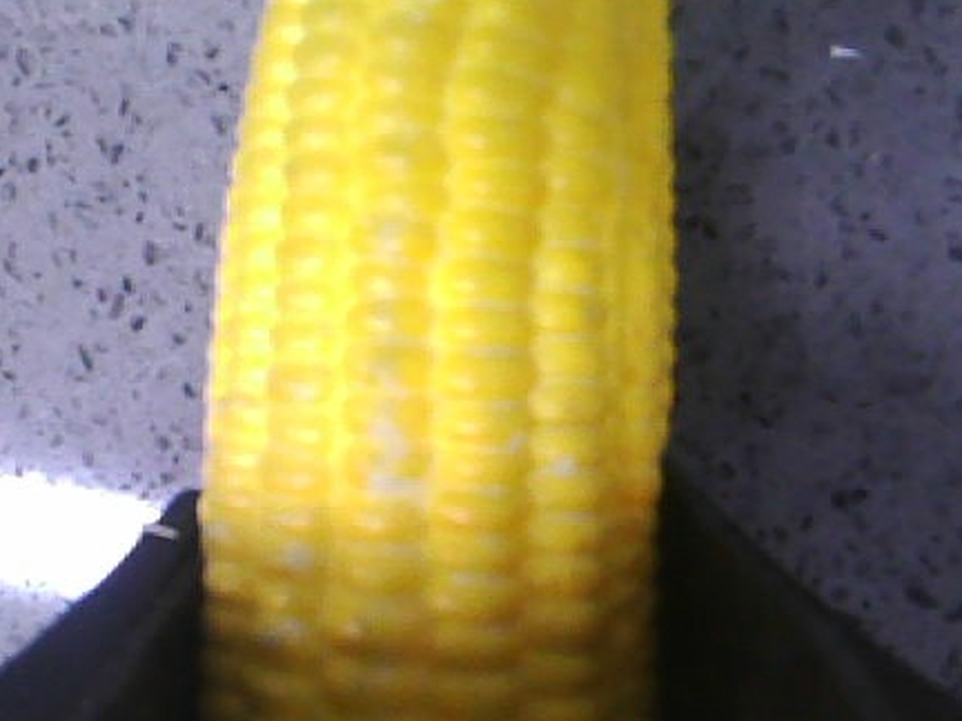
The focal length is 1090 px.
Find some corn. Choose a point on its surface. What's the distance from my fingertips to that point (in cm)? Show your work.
Where the fingertips would meet: at (442, 568), depth ~ 11.7 cm
Corn: at (444, 205), depth ~ 9.2 cm
Ahead = object depth - fingertip depth = 9.2 - 11.7 = -2.5 cm
Right of the fingertips ~ 0.0 cm
Down from the fingertips ~ -3.7 cm
Distance = sqrt(ahead**2 + right**2 + down**2) = sqrt((-2.5)**2 + 0.0**2 + (-3.7)**2) = 4.5 cm
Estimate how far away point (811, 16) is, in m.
0.136
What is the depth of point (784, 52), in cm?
13.7
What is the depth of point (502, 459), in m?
0.090
